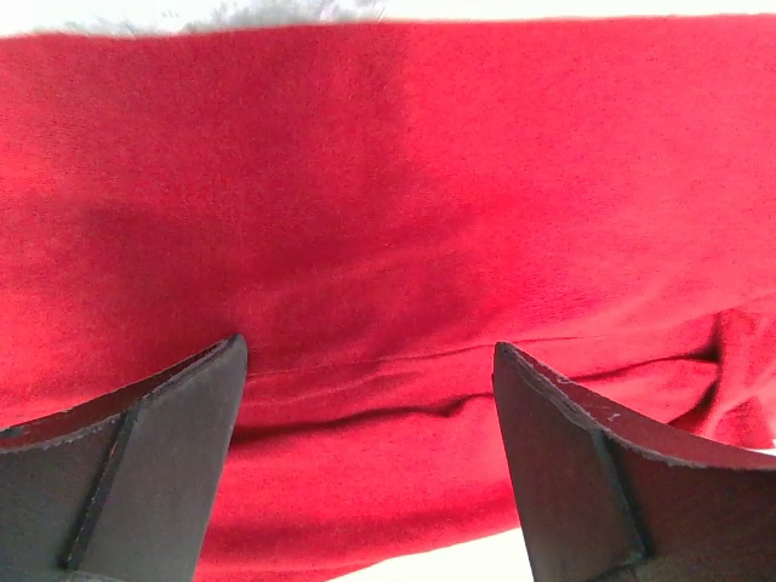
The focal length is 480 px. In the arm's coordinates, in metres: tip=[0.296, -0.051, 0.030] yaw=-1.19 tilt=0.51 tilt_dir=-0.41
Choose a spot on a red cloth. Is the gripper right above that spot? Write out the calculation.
Red cloth: at (383, 200)
Where the gripper would land: (354, 327)
Offset right in the image ≈ 0.011 m
Offset up in the image ≈ 0.043 m
Image right, in the arm's axes = (cos(yaw), sin(yaw)) = (cos(-1.19), sin(-1.19)) = (0.372, -0.928)
Image up, in the arm's axes = (-sin(yaw), cos(yaw)) = (0.928, 0.372)
Move = offset right * image right + offset up * image up = 0.011 * (0.372, -0.928) + 0.043 * (0.928, 0.372) = (0.044, 0.006) m
Goal = tip + move = (0.296, -0.051) + (0.044, 0.006) = (0.340, -0.045) m
Distance to move = sqrt(0.044^2 + 0.006^2) = 0.044 m
Lined up (within 0.02 m)? 0.044 >= 0.02, so no
